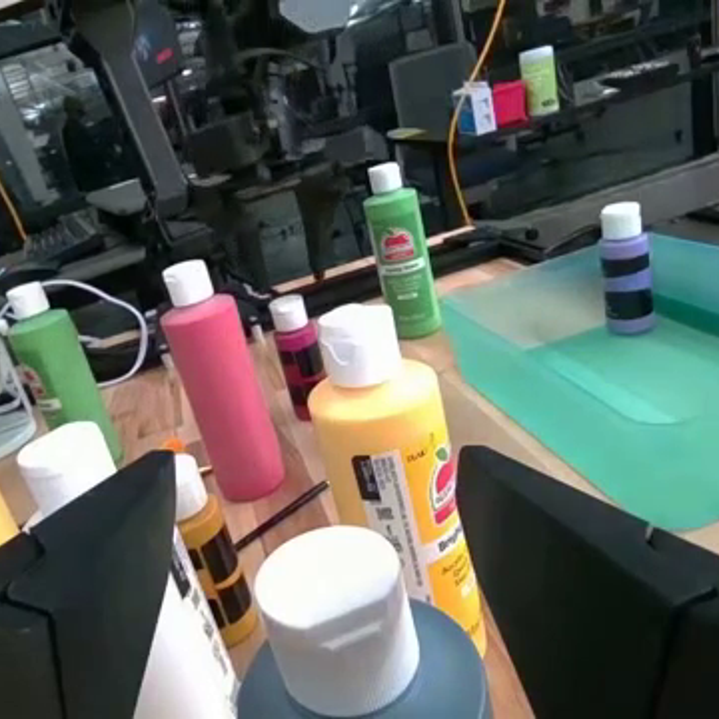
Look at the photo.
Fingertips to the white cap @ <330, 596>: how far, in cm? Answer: Roughly 3.0 centimeters.
